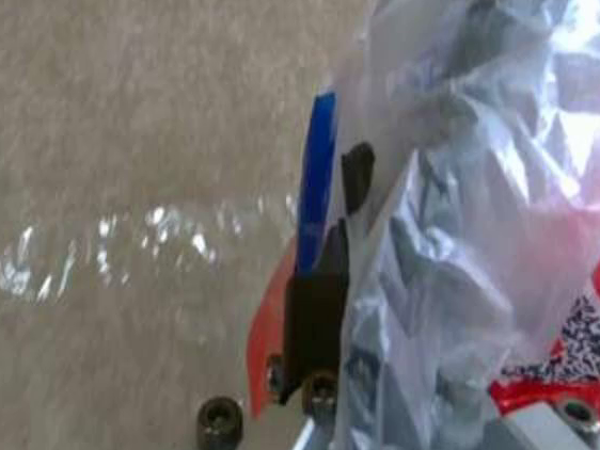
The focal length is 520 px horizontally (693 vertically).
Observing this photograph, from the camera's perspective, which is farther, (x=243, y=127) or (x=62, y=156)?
(x=243, y=127)

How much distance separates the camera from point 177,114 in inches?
18.29

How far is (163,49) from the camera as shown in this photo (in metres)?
0.476

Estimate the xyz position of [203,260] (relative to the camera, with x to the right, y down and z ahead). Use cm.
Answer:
(-8.0, 2.3, 43.7)

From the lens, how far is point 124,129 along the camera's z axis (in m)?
0.441

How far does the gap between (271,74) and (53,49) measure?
0.630 ft

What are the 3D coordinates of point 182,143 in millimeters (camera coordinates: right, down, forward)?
(-102, -53, 459)

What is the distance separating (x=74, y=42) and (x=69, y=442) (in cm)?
24.4

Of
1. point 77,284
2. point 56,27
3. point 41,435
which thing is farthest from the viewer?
point 56,27

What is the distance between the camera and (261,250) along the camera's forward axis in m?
0.461

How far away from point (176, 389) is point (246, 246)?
110 mm

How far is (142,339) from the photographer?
40.0cm

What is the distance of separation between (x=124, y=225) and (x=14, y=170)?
0.276 feet

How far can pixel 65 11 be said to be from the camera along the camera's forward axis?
44.6 centimetres

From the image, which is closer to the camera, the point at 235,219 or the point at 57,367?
the point at 57,367

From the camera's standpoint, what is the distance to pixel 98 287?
399mm

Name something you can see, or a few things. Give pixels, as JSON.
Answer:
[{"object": "crinkly clear bag", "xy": [484, 201]}]

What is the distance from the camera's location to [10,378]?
0.358 metres
